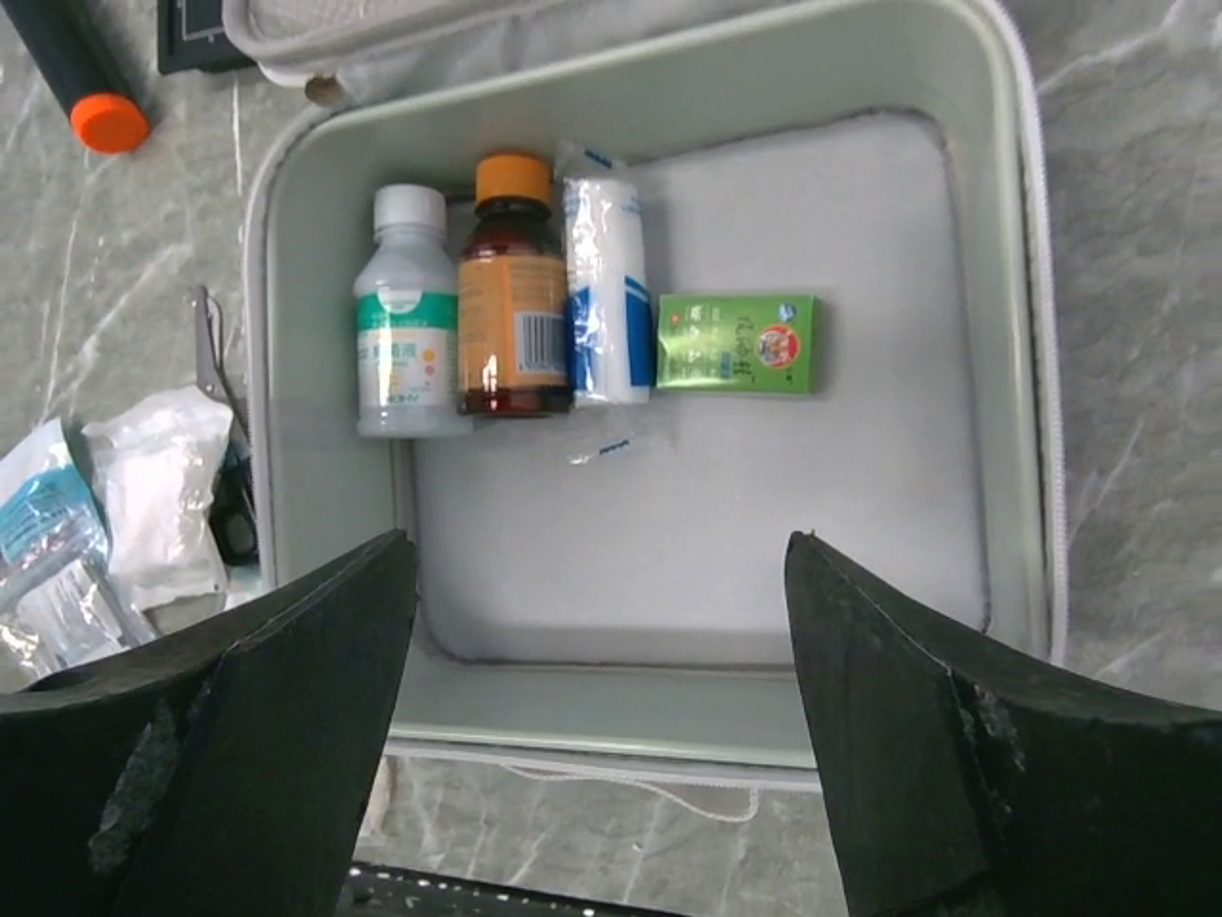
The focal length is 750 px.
Between the white bottle and the orange cap located at (107, 123), the greater distance from the camera belongs to the orange cap.
From one end to the other, the green box is roughly 2.2 inches.
From the viewpoint of this photo, the green box is 10.7 inches away.
The width across the green box works out to 1.4 inches.
